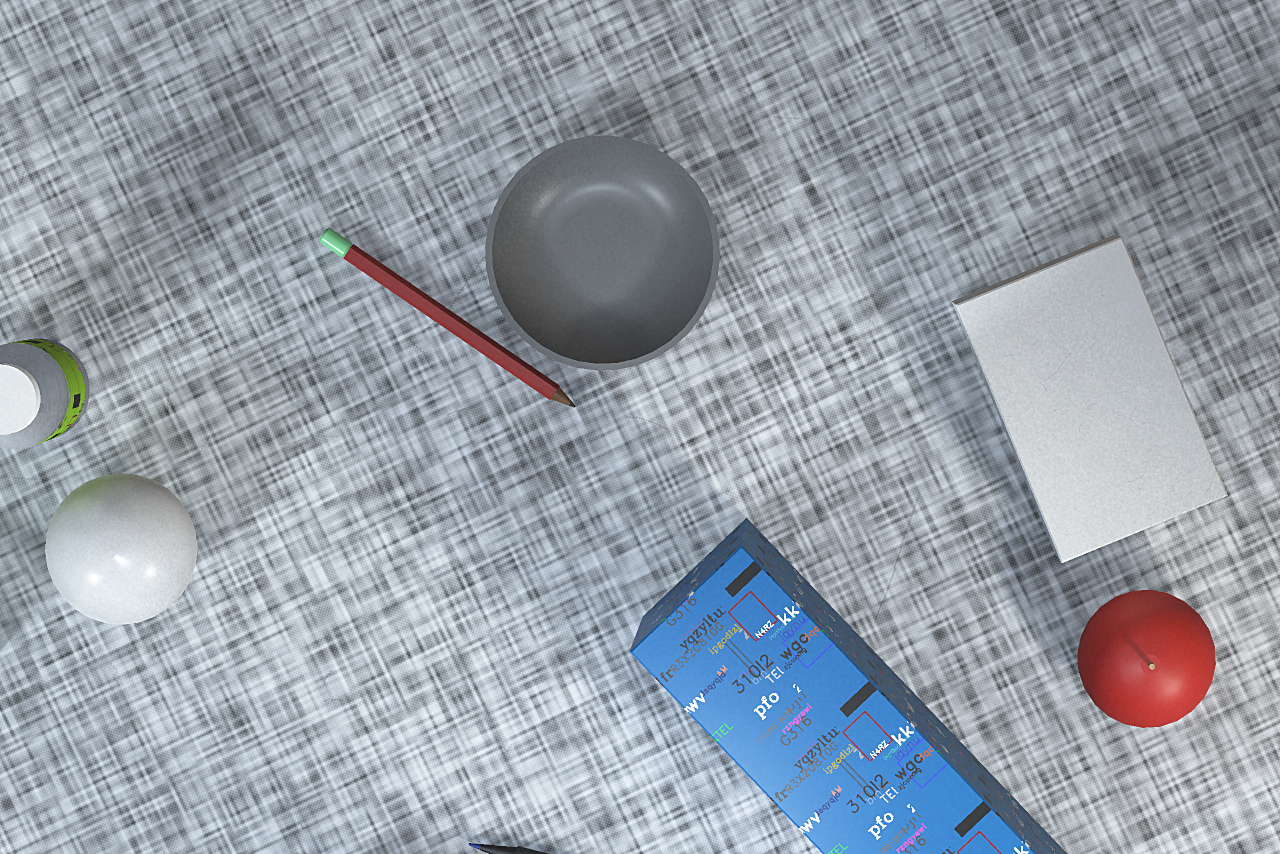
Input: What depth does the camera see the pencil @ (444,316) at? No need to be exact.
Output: ~2.3 m
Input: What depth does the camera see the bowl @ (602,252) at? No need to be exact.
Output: ~2.3 m
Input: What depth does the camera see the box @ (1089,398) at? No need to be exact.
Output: ~2.3 m
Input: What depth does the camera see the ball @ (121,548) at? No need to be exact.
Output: ~2.3 m
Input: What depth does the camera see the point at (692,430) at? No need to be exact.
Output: ~2.3 m
